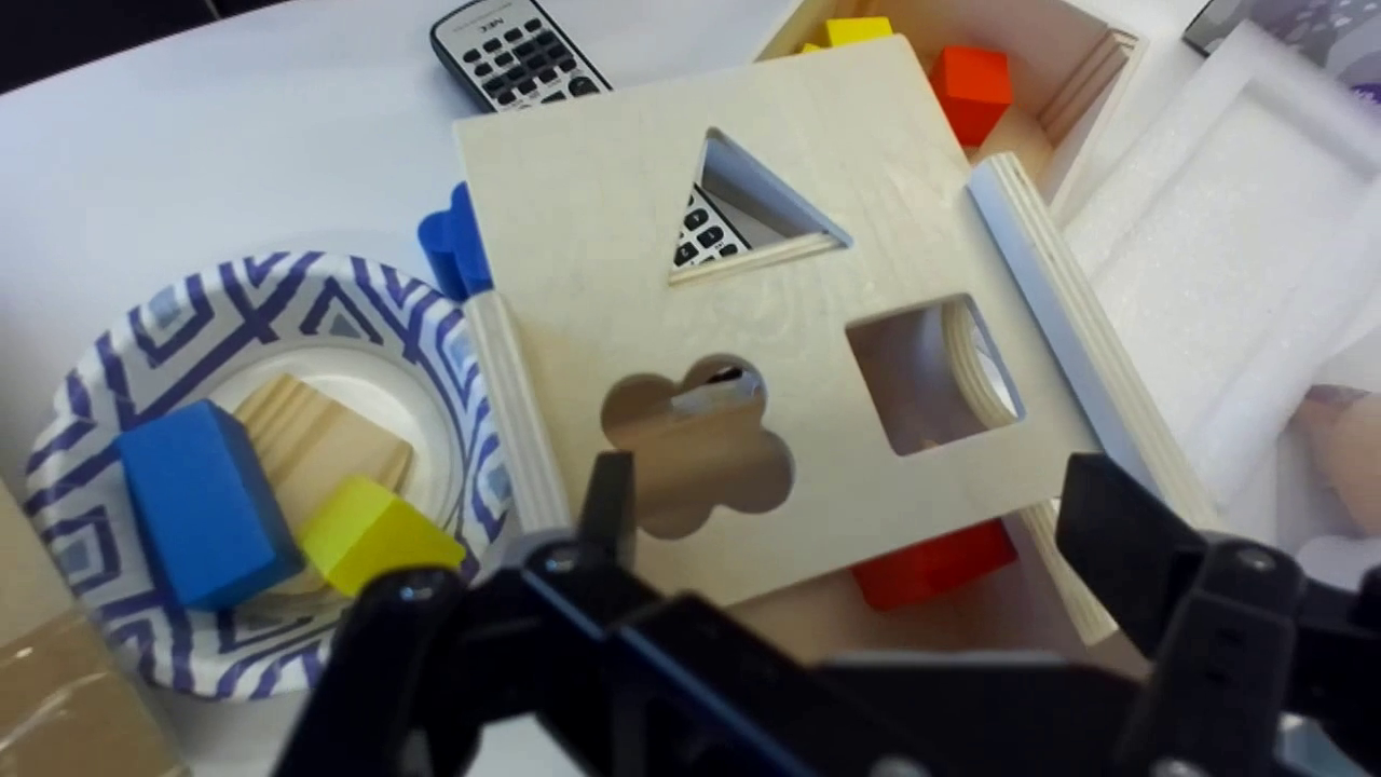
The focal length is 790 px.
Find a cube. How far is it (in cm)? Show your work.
Pixel: (973, 93)
Opposite edges: (971, 48), (971, 146)
Apparent size = 146 - 48 = 98 px
Real size ≈ 3.9 cm
Distance = focal length · real size / apparent size = 790 · 3.9 / 98 = 31.4 cm
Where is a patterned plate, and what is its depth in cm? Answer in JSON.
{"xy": [161, 336], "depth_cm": 27.6}
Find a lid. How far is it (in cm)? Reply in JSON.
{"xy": [573, 205], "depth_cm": 18.9}
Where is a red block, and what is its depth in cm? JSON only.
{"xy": [934, 563], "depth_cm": 23.5}
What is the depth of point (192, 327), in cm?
28.1
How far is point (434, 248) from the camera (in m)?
0.286
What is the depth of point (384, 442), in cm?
29.4
